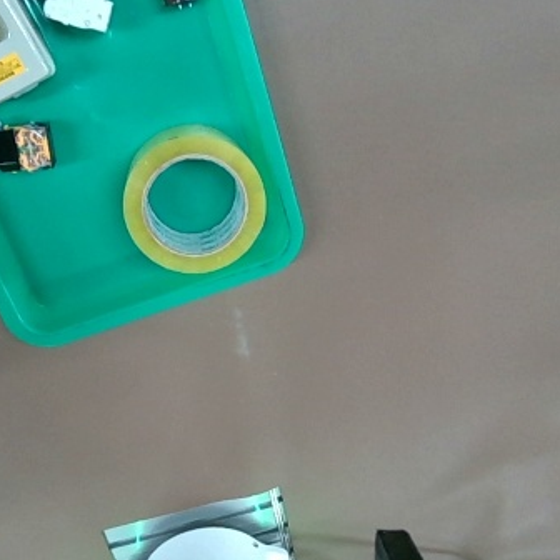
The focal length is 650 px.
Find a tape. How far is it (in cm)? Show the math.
Position in the image: (210, 250)
Endpoints: (141, 150), (244, 254)
Span in pixels = sqrt((244 - 141)^2 + (254 - 150)^2) = 146 px
Real span ≈ 11.5 cm
Depth = focal length * real span / span in pixels = 650 * 11.5 / 146 = 51.2 cm
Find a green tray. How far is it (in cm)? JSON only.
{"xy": [65, 275], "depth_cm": 55.5}
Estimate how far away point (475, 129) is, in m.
0.555
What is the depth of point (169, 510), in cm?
67.4
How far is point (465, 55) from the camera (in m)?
0.528
